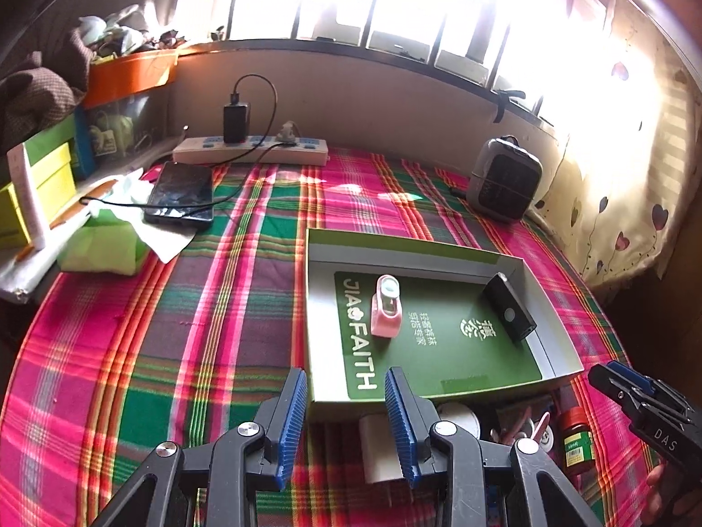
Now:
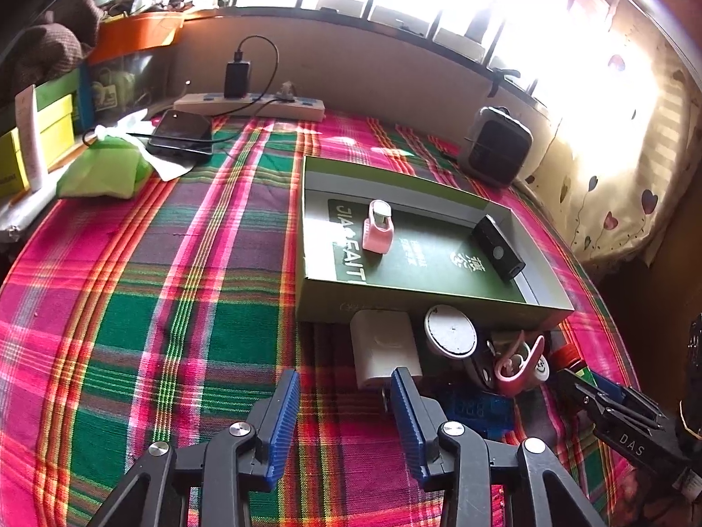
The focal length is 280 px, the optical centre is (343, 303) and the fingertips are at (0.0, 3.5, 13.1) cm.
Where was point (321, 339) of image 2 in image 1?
[331, 440]
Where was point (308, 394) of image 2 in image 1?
[321, 490]
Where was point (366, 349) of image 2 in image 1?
[372, 455]
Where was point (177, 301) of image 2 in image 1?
[191, 401]
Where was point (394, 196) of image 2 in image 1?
[402, 261]
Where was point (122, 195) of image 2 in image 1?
[125, 272]
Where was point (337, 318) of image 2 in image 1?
[346, 417]
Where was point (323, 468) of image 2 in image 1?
out of view
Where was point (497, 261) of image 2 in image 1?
[509, 323]
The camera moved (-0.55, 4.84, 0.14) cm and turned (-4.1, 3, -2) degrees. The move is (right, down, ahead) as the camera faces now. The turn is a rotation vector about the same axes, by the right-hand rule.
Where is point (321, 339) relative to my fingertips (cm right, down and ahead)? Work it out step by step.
Match in image 1: (331, 440)
Lens distortion: too large to triangulate
Depth by eye ≈ 15.6 cm
Right of the camera = (x - centre x) · depth / focal length = (321 - 343) · 15.6 / 280 = -1.2 cm
Down from the camera = (y - centre y) · depth / focal length = (339 - 303) · 15.6 / 280 = 2.0 cm
From the fingertips = (right, down, depth) - fingertips = (-1.2, 2.0, 15.6) - (0.0, 3.5, 13.1) = (-1.2, -1.5, 2.5) cm
Is that point where the fingertips would close? no
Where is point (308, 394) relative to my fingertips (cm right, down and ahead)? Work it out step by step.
Match in image 1: (321, 490)
Lens distortion: too large to triangulate
Depth by eye ≈ 13.5 cm
Right of the camera = (x - centre x) · depth / focal length = (308 - 343) · 13.5 / 280 = -1.7 cm
Down from the camera = (y - centre y) · depth / focal length = (394 - 303) · 13.5 / 280 = 4.4 cm
From the fingertips = (right, down, depth) - fingertips = (-1.7, 4.4, 13.5) - (0.0, 3.5, 13.1) = (-1.7, 0.9, 0.4) cm
Is that point where the fingertips would close? maybe
